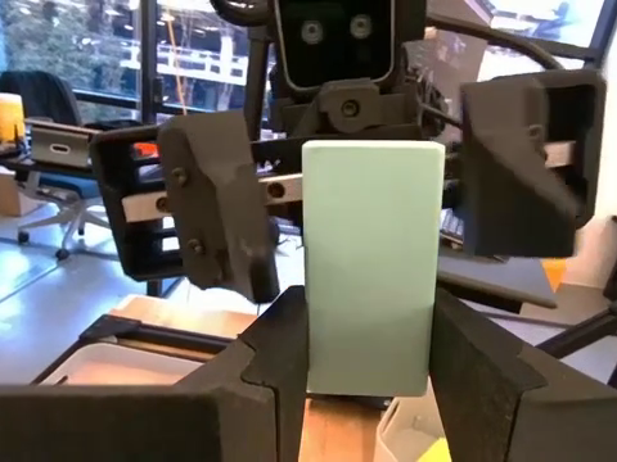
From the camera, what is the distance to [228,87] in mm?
3172

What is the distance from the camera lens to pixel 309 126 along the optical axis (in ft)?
0.56

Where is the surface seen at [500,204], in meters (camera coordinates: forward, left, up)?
(0.130, -0.062, 0.008)

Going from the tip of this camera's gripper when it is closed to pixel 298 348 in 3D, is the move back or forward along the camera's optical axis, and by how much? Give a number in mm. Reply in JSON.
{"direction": "back", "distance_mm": 29}

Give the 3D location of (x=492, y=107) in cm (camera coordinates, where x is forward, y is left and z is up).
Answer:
(14.0, -6.4, 4.3)

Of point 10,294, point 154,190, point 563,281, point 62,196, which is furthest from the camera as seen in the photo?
point 563,281

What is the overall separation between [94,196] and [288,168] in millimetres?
2961

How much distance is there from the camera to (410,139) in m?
0.17

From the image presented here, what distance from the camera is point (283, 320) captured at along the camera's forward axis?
0.273 feet

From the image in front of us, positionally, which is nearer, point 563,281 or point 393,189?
point 393,189

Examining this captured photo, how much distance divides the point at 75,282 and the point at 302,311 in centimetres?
275.0

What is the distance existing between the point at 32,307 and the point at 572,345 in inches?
96.12

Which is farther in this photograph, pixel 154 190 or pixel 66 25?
pixel 66 25

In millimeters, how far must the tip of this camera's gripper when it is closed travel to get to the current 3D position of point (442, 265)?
831

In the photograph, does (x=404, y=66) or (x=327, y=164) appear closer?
(x=327, y=164)

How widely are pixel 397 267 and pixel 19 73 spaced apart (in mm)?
3234

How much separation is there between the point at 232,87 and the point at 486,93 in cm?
325.9

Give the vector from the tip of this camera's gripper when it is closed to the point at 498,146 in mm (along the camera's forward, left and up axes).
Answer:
(24, -46, 48)

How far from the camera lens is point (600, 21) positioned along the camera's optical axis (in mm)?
2732

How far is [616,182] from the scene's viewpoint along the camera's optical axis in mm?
2625

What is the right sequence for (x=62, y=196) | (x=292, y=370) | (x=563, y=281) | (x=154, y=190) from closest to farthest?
(x=292, y=370) → (x=154, y=190) → (x=62, y=196) → (x=563, y=281)

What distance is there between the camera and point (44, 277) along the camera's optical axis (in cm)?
247.5

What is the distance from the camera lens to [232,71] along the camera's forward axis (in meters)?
3.13

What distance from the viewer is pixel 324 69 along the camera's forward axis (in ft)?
0.57

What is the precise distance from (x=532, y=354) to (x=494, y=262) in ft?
3.19

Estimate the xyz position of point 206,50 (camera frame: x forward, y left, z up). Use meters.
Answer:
(3.113, 0.749, 1.333)

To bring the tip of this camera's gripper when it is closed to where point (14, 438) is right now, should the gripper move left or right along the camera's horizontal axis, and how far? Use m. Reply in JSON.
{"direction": "left", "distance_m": 0.042}
